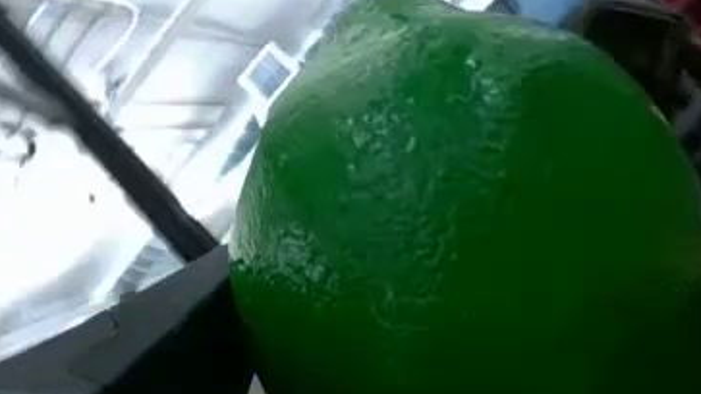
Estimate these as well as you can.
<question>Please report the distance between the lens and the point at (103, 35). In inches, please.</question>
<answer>118.2in</answer>
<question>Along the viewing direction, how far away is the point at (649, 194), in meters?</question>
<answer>0.070m</answer>
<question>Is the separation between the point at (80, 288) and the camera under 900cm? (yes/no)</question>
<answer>yes</answer>
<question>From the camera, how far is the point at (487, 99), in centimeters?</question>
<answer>6.9cm</answer>
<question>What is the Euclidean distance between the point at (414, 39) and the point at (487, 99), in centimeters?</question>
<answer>1.4cm</answer>
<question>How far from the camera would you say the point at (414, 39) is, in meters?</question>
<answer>0.076m</answer>
